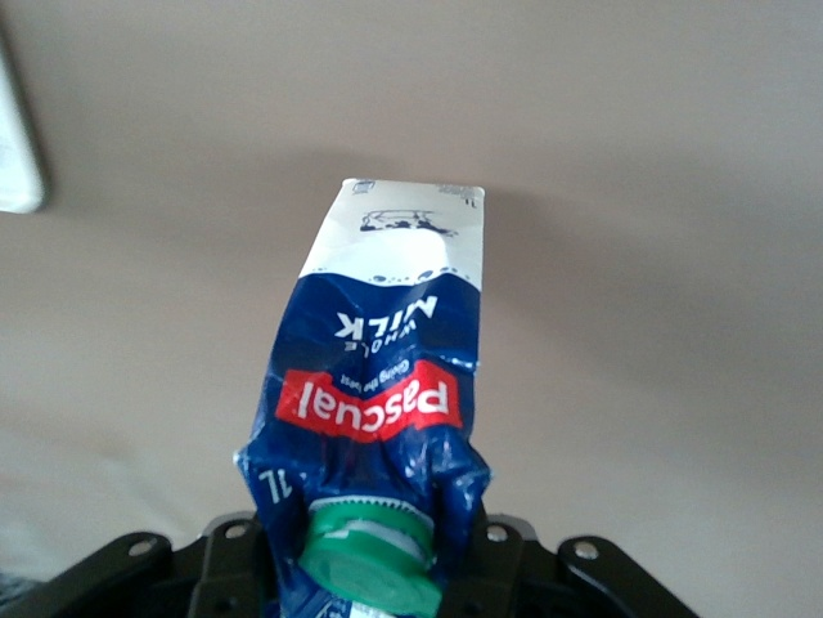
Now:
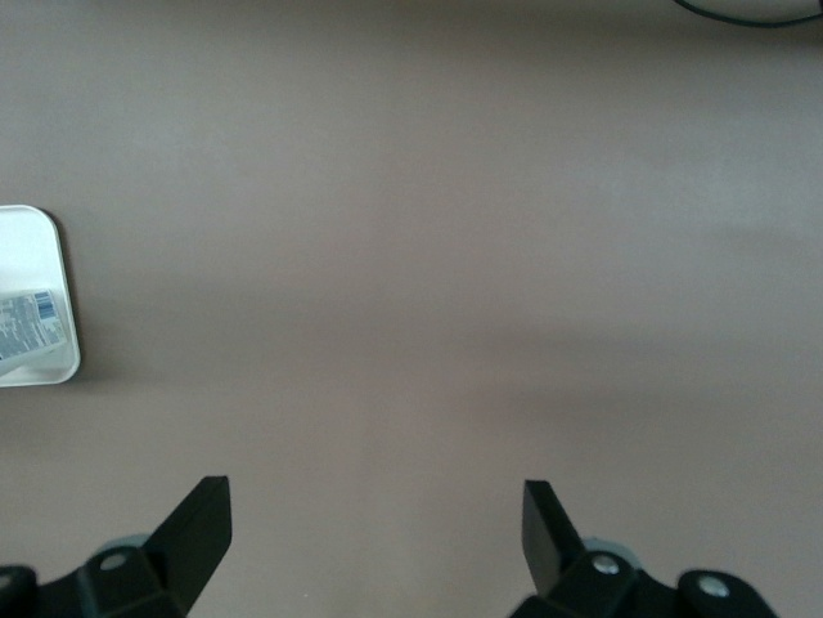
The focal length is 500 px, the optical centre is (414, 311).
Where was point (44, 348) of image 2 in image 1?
out of view
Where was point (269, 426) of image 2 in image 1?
hidden
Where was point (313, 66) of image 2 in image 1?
out of view
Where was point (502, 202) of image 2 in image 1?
out of view
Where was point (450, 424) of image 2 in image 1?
[574, 373]
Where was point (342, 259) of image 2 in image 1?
[459, 76]
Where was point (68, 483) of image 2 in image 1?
[60, 337]
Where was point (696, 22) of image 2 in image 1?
out of view
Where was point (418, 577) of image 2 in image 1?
hidden
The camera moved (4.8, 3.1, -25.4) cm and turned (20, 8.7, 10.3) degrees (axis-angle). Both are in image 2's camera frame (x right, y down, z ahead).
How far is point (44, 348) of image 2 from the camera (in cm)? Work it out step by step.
Match in image 1: out of view, so can't triangulate
Estimated depth ≈ 59.0 cm
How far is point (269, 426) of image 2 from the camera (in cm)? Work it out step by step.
Match in image 1: hidden, so can't triangulate
Estimated depth ≈ 65.4 cm
